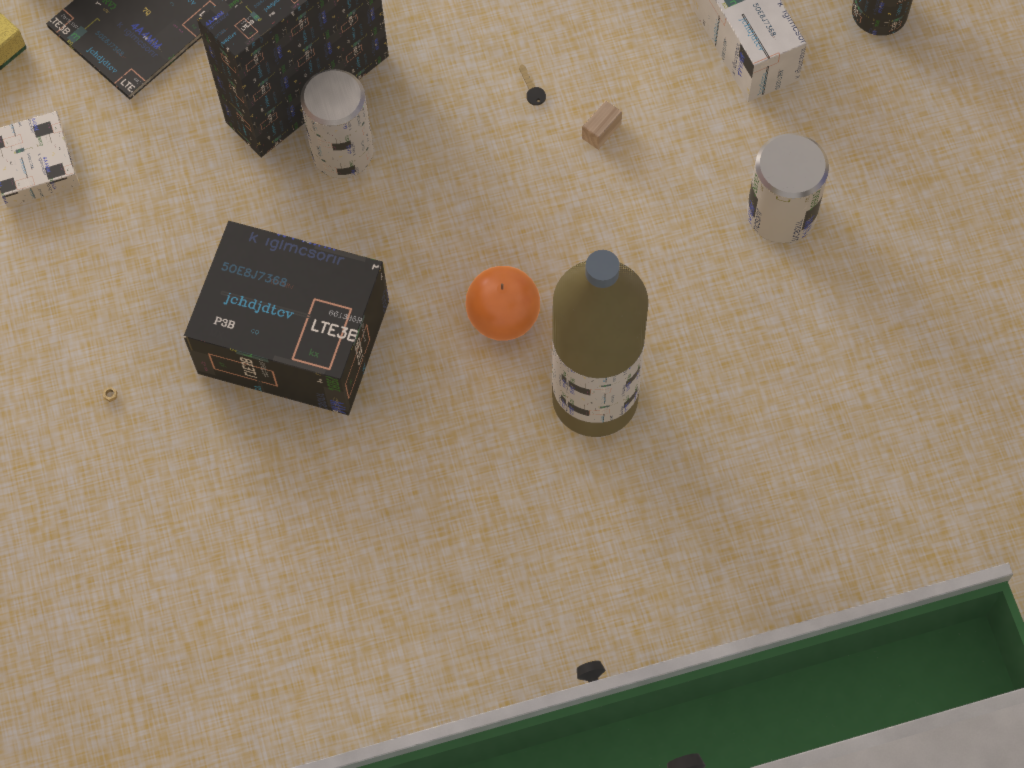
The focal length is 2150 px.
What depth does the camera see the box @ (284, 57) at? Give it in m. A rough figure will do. around 2.2m
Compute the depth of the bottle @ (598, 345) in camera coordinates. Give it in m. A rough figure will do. around 2.0m
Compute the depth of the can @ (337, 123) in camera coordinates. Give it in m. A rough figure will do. around 2.2m
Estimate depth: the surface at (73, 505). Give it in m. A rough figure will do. around 2.2m
